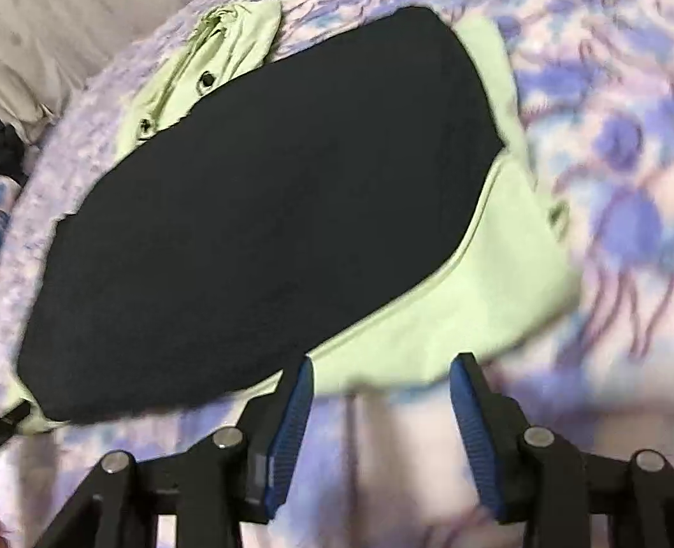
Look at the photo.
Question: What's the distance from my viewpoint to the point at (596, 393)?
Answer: 4.3 inches

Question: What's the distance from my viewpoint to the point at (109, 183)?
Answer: 14.8 inches

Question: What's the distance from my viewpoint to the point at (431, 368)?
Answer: 5.7 inches

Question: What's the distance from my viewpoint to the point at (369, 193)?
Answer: 7.5 inches

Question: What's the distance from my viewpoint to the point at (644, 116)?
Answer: 5.5 inches

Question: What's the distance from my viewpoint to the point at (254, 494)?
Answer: 2.6 inches

